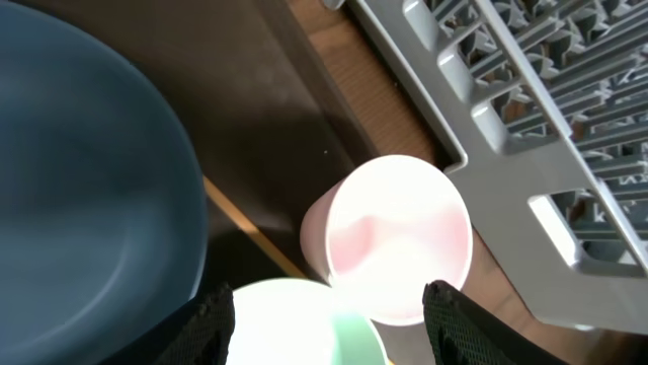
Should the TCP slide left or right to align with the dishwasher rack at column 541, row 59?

right

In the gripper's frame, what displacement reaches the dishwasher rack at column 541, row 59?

Right 191 mm, up 43 mm, forward 238 mm.

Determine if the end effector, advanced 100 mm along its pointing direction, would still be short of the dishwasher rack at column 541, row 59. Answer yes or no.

Yes.

